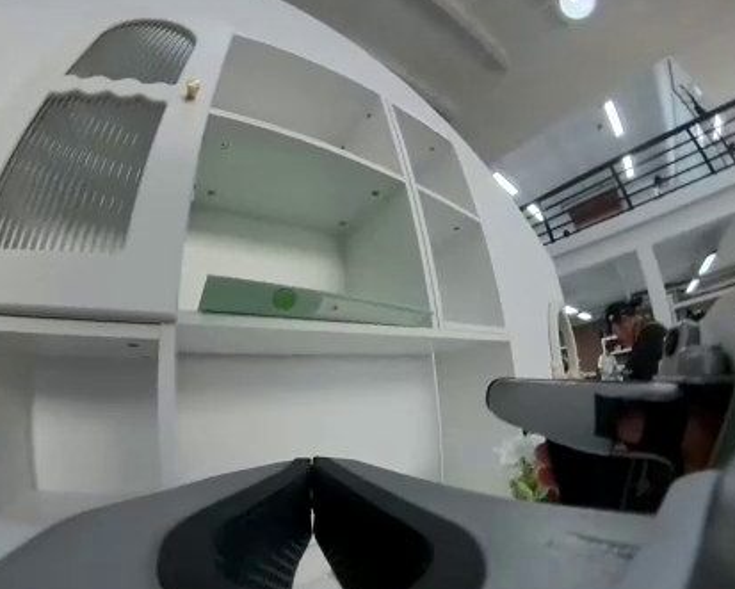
Find the distance between pixel (130, 278) and the camera. (in centimeters) No need to be exact.

19 centimeters.

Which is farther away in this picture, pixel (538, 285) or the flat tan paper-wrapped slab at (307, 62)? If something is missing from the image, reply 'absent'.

absent

How far is pixel (417, 248) from me, looking through this camera (centimeters)? No need to be exact.

Approximately 51 centimeters.

Say the depth of the thin green slab at (310, 301). (in centimeters) No need to be exact. If something is missing from the image, reply 'absent'.

Its depth is about 29 centimeters.

